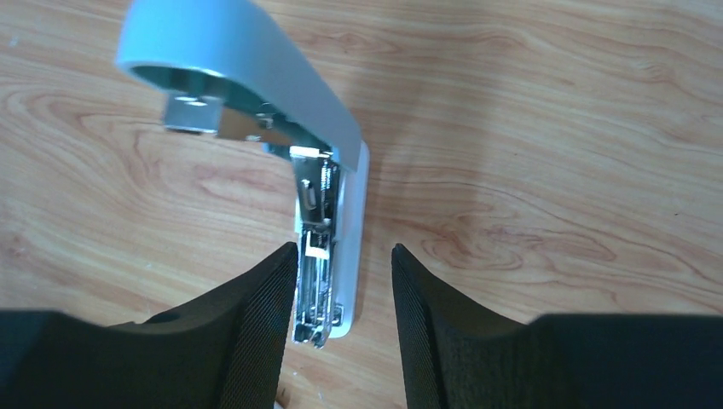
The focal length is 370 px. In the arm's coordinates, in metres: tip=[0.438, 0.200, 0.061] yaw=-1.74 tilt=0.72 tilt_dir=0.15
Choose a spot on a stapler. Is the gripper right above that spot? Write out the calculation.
Stapler: at (206, 48)
Where the gripper would land: (352, 241)
Offset right in the image ≈ 0.001 m
Offset up in the image ≈ 0.061 m
Image right, in the arm's axes = (cos(yaw), sin(yaw)) = (cos(-1.74), sin(-1.74)) = (-0.168, -0.986)
Image up, in the arm's axes = (-sin(yaw), cos(yaw)) = (0.986, -0.168)
Move = offset right × image right + offset up × image up = 0.001 × (-0.168, -0.986) + 0.061 × (0.986, -0.168) = (0.060, -0.011) m
Goal = tip + move = (0.438, 0.200) + (0.060, -0.011) = (0.498, 0.189) m
Length of the move = √(0.060² + (-0.011)²) = 0.061 m
Lined up (within 0.02 m)? 0.061 ≥ 0.02, so no
